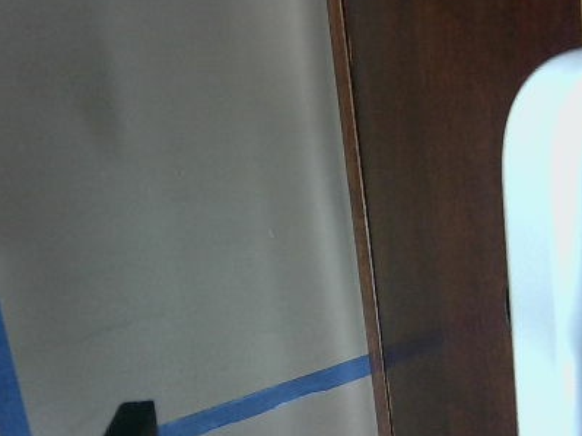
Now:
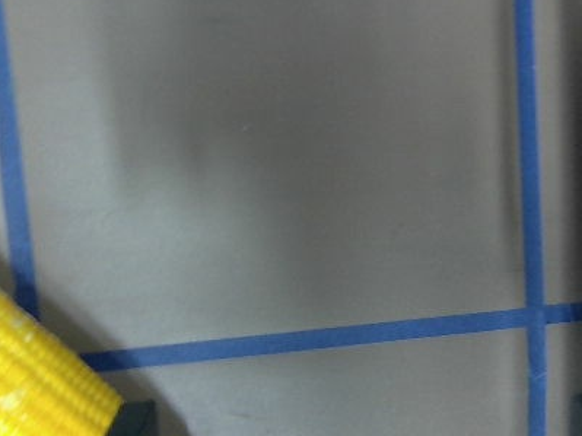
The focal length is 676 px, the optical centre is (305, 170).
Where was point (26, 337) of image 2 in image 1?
out of view
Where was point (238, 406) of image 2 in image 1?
out of view
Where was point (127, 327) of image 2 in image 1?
out of view
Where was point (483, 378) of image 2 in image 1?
out of view
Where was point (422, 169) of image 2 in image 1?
out of view
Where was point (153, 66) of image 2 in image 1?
out of view
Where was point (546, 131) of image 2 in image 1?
out of view
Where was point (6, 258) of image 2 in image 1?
out of view
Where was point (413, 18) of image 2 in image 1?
out of view
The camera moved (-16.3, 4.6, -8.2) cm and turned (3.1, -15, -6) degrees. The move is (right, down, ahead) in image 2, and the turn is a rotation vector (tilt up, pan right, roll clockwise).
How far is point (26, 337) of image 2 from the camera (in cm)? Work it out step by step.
Match in image 1: out of view, so can't triangulate
Estimated depth ~ 27.6 cm
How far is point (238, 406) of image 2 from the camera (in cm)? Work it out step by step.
Match in image 1: out of view, so can't triangulate
Estimated depth ~ 32.5 cm
